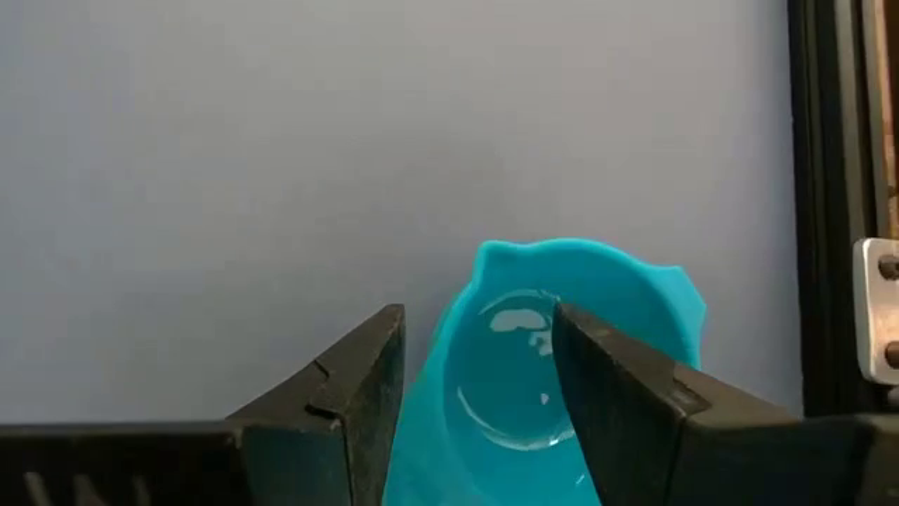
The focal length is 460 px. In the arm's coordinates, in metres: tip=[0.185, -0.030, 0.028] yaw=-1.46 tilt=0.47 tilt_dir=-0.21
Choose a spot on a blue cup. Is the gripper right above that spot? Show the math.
Blue cup: at (485, 443)
Where the gripper would land: (463, 321)
Gap right in the picture: about 0.005 m
Gap up in the picture: about -0.035 m
Picture right, in the arm's axes = (cos(yaw), sin(yaw)) = (cos(-1.46), sin(-1.46)) = (0.111, -0.994)
Picture up, in the arm's axes = (-sin(yaw), cos(yaw)) = (0.994, 0.111)
Move = gap right * picture right + gap up * picture up = 0.005 * (0.111, -0.994) + (-0.035) * (0.994, 0.111) = (-0.034, -0.009) m
New position = tip + move = (0.185, -0.030) + (-0.034, -0.009) = (0.151, -0.039) m
Length of the move = sqrt((-0.034)^2 + (-0.009)^2) = 0.035 m
Lined up (within 0.02 m)? 0.035 >= 0.02, so no
